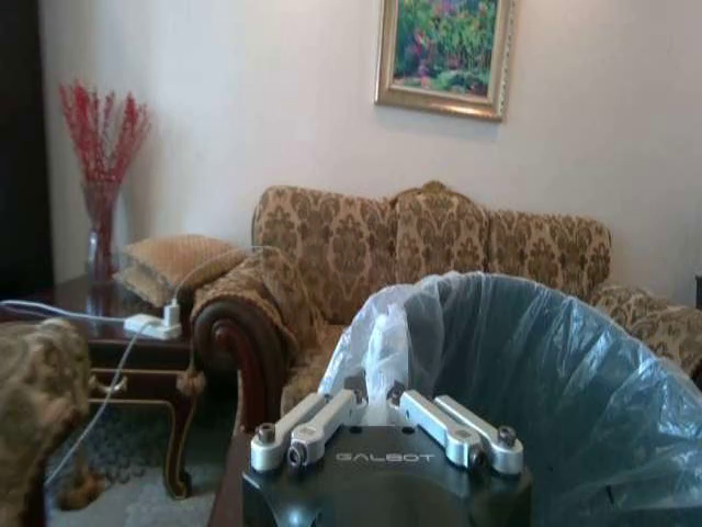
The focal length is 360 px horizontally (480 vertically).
Question: Tell me the distance from the camera to the bin at (538, 374). Report lengths in feet. Tell me briefly.
Answer: Around 0.9 ft.

Question: Can you tell me which is farther away, the point at (296, 136) or the point at (619, 349)? Tell me briefly.
Answer: The point at (296, 136) is further.

Question: Taking depth into account, what's the distance between the point at (637, 168) and the point at (419, 62) (feet)? Tell me briefly.
Answer: 5.2 ft

Question: What is the true 3D distance from the point at (619, 349) to the bin at (538, 374) (feet)? Tell me briefly.
Answer: About 0.2 ft.

Question: Give me the direct distance from the point at (103, 87) to the point at (296, 136). Report lengths in feet. Tell me briefly.
Answer: 3.5 ft or so.

